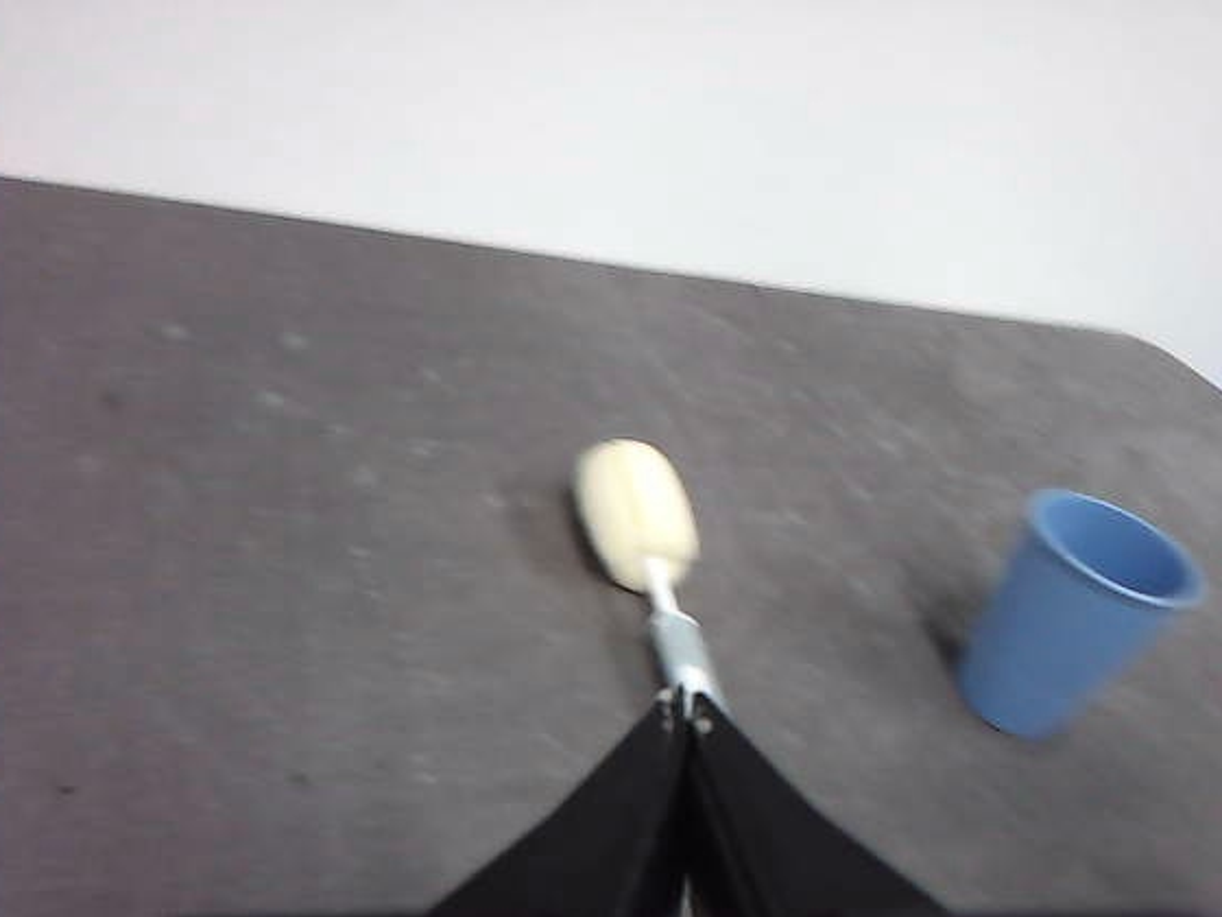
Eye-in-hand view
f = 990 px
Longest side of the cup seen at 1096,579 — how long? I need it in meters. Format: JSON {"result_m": 0.121}
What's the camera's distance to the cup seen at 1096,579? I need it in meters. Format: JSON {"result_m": 0.437}
